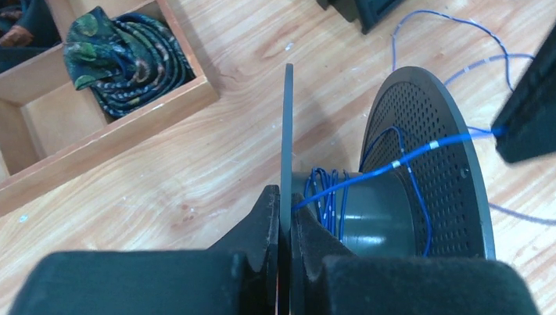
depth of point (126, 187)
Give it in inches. I'd say 12.3 inches.
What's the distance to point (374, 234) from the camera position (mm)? 154 millimeters, roughly.
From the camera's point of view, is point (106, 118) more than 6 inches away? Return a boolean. true
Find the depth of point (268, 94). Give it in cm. 31.8 centimeters.
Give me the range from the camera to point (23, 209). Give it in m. About 0.313 meters.
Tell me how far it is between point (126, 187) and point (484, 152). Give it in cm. About 32.8 centimeters apart.
